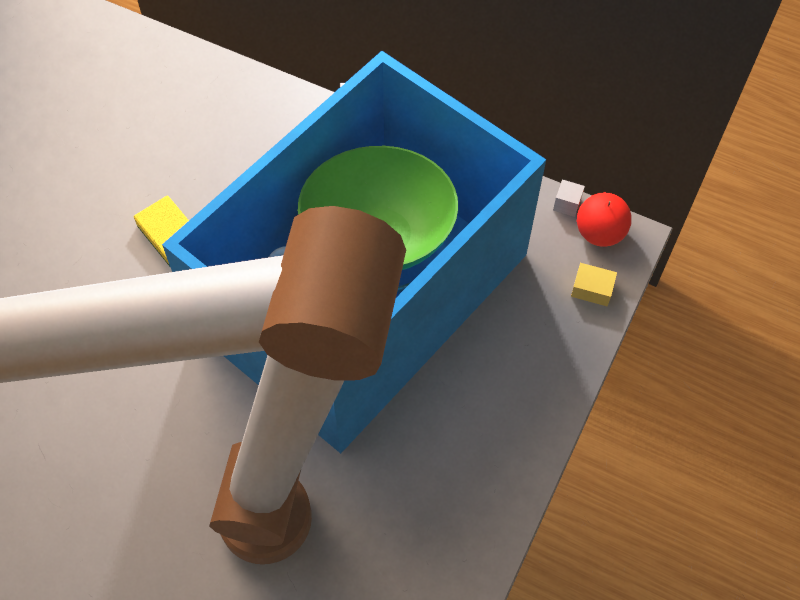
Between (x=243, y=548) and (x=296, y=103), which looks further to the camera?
(x=296, y=103)

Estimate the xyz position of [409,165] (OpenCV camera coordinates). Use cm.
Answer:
(1.2, -17.2, 135.3)

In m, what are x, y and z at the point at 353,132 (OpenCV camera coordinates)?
(-0.061, -0.219, 1.381)

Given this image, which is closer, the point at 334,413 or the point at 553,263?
the point at 334,413

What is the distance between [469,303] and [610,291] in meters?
0.190

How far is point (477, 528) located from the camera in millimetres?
1266

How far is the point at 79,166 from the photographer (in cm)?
152.0

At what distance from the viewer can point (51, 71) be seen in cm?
160.4

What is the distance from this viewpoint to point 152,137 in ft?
5.069

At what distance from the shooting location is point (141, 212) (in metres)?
1.450

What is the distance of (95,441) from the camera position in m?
1.318

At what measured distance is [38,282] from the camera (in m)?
1.428

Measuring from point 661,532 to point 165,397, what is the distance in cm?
100.6

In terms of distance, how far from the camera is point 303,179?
4.425 ft

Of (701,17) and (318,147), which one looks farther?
(701,17)

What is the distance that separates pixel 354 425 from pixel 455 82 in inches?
33.87

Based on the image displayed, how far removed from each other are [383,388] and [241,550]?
0.832 feet
